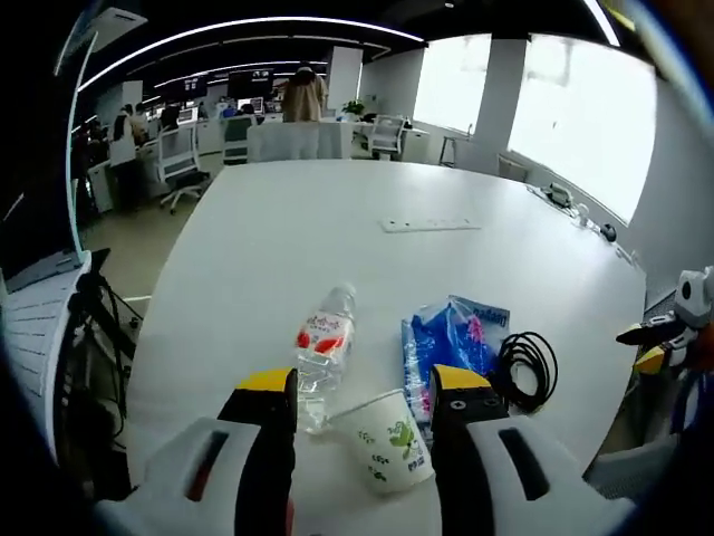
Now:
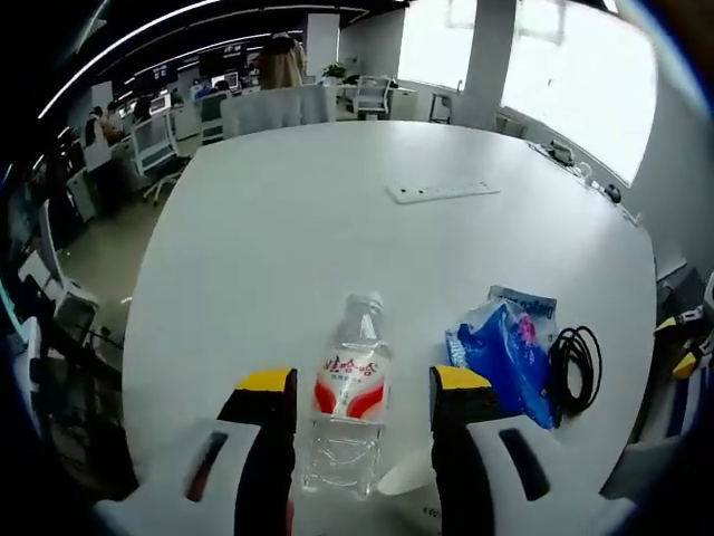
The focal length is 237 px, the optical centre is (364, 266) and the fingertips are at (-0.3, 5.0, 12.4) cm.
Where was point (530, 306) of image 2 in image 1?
[483, 313]
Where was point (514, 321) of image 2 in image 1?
[463, 320]
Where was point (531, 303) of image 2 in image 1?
[484, 311]
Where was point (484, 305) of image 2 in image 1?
[435, 304]
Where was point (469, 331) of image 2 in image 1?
[421, 322]
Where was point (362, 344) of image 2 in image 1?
[335, 311]
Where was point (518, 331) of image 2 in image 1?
[467, 329]
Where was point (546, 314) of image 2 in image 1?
[499, 322]
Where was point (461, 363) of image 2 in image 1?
[413, 348]
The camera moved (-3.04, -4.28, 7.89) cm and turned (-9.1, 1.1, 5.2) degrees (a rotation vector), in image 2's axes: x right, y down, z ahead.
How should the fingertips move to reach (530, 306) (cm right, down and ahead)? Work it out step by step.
Match in image 1: (483, 313)
Lens distortion: too large to triangulate
Depth ≈ 22.3 cm
Right of the camera ≈ 19.4 cm
Down from the camera ≈ 4.6 cm
Offset = (right, down, depth) - fingertips = (19.4, 4.6, 22.3) - (-0.3, 5.0, 12.4) = (19.7, -0.4, 9.9) cm
Would the fingertips close on that exact spot? no
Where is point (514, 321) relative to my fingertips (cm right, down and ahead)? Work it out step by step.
Match in image 1: (463, 320)
Lens distortion: too large to triangulate
Depth ≈ 20.4 cm
Right of the camera ≈ 15.6 cm
Down from the camera ≈ 5.6 cm
Offset = (right, down, depth) - fingertips = (15.6, 5.6, 20.4) - (-0.3, 5.0, 12.4) = (15.9, 0.6, 8.0) cm
Would the fingertips close on that exact spot? no
